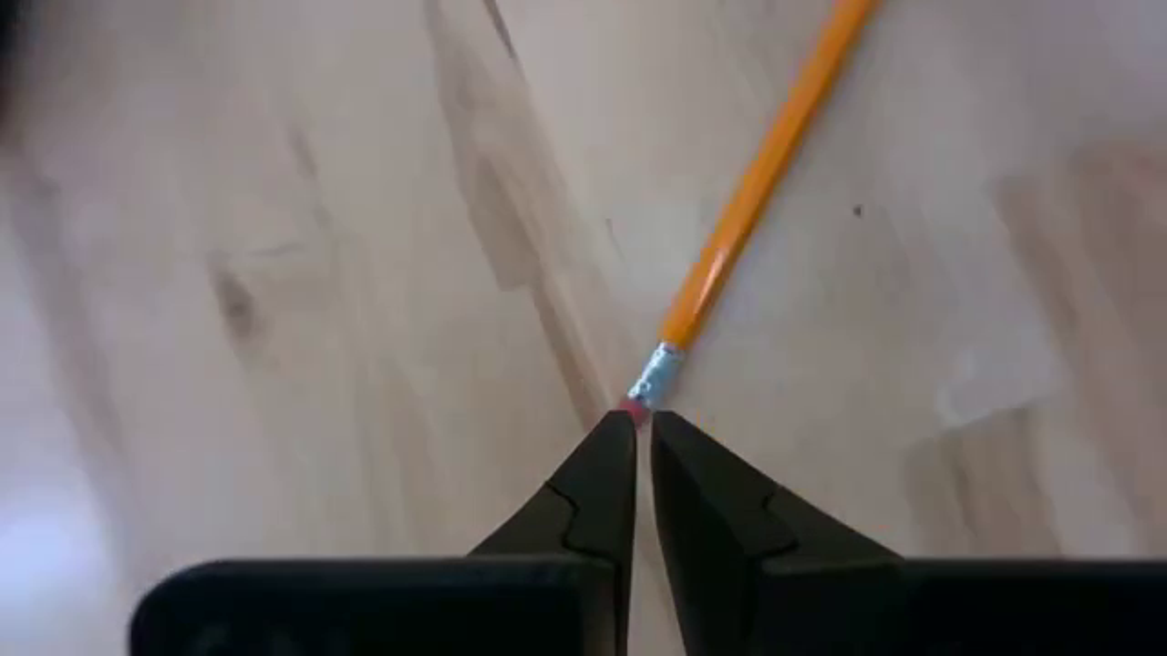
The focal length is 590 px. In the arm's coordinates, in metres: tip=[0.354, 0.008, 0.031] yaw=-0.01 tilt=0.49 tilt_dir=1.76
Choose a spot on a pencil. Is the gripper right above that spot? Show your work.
Pencil: at (757, 183)
Where the gripper would land: (645, 432)
Offset right in the picture ≈ 0.026 m
Offset up in the picture ≈ 0.055 m
Picture right, in the arm's axes = (cos(yaw), sin(yaw)) = (cos(-0.01), sin(-0.01)) = (1.000, -0.010)
Picture up, in the arm's axes = (-sin(yaw), cos(yaw)) = (0.010, 1.000)
Move = offset right * picture right + offset up * picture up = 0.026 * (1.000, -0.010) + 0.055 * (0.010, 1.000) = (0.027, 0.055) m
Goal = tip + move = (0.354, 0.008) + (0.027, 0.055) = (0.381, 0.063) m
Length of the move = sqrt(0.027^2 + 0.055^2) = 0.061 m
Lined up (within 0.02 m)? 0.061 >= 0.02, so no
